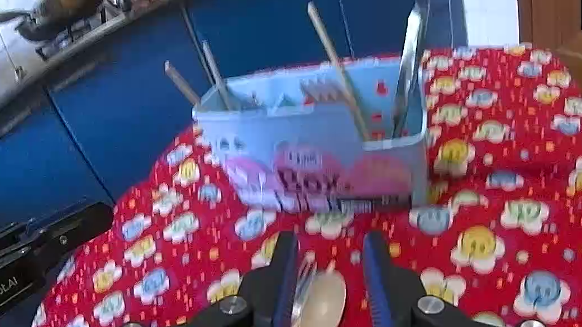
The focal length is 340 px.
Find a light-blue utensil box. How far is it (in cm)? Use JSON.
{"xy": [291, 155], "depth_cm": 27.0}
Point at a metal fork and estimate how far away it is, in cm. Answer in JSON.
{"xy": [306, 272], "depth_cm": 25.1}
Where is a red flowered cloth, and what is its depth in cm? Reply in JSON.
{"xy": [537, 226], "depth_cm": 22.1}
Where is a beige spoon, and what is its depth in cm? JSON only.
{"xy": [322, 312], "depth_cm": 21.2}
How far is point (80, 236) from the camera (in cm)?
15.0
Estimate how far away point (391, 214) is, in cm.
27.9
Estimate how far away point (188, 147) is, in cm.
46.1
